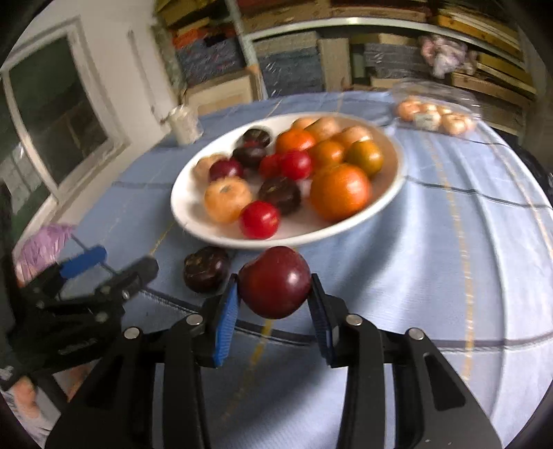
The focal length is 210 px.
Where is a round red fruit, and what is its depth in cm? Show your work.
Pixel: (260, 219)
Endpoints: (238, 220), (280, 220)
Size in the image = 280 - 238 = 42 px
Real size ≈ 3.2 cm
Distance from the camera = focal length · real size / size in the image = 210 · 3.2 / 42 = 16.0 cm
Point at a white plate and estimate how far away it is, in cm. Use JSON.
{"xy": [304, 222], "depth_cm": 18.1}
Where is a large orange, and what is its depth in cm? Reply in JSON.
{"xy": [340, 189], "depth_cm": 14.4}
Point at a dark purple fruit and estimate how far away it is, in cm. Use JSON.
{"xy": [281, 190], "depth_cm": 18.4}
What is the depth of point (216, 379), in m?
0.115
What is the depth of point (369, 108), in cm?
36.4
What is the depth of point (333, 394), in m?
0.092
